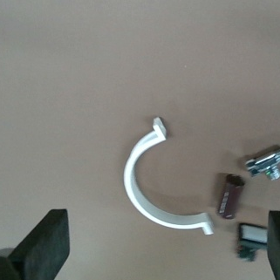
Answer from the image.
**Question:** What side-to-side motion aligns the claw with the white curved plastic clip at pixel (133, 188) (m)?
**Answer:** left 0.074 m

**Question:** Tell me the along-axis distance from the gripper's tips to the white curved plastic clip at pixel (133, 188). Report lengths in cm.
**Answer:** 33.6 cm

